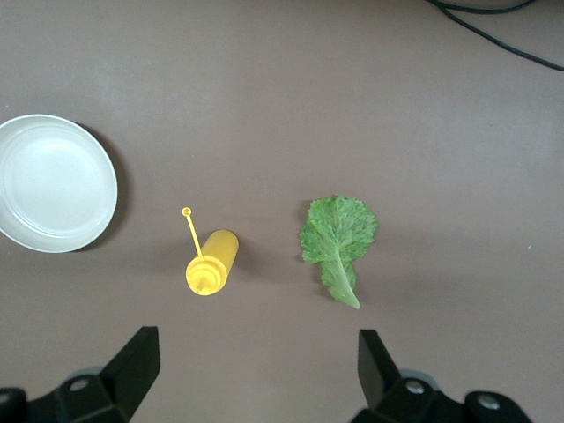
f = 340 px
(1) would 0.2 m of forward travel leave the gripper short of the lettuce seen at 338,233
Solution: Yes.
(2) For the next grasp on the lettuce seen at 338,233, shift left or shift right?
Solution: Right.
